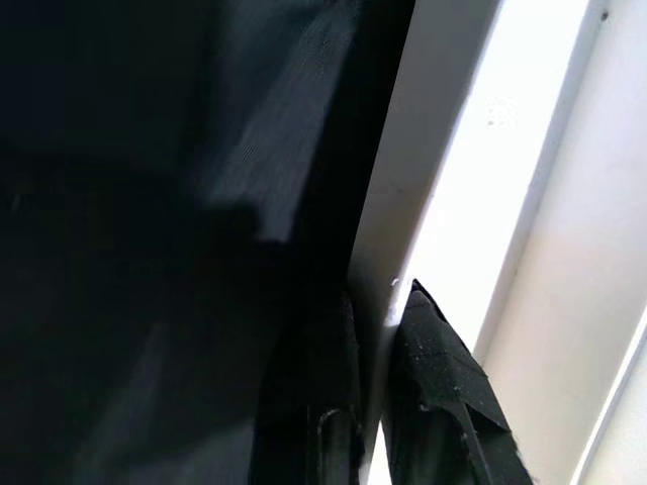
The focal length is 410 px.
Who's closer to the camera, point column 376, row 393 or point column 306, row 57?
Point column 376, row 393

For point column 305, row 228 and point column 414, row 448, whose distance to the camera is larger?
Point column 305, row 228

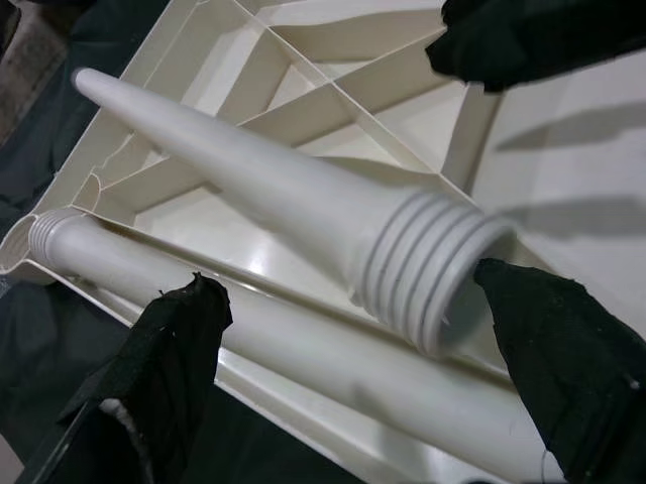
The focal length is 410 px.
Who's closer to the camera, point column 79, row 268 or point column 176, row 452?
Point column 176, row 452

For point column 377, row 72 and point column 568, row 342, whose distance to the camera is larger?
Point column 377, row 72

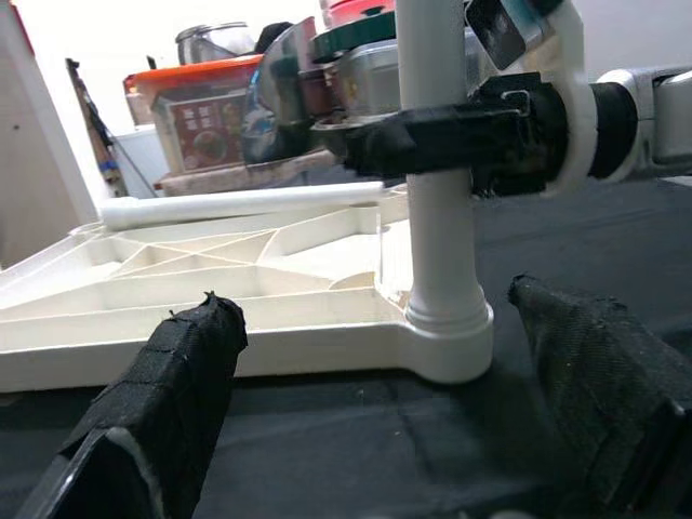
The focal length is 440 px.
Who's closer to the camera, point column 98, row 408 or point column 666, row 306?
Point column 98, row 408

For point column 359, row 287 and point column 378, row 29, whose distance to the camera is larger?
Point column 378, row 29

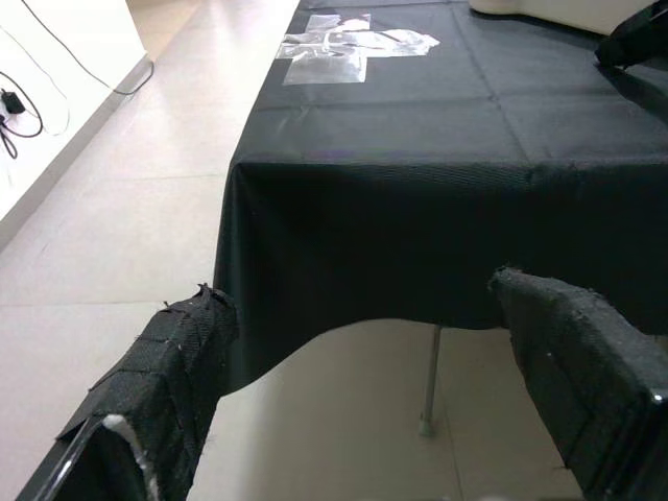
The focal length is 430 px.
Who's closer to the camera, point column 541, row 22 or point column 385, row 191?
Point column 385, row 191

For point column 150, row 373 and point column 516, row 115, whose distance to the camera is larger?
Point column 516, row 115

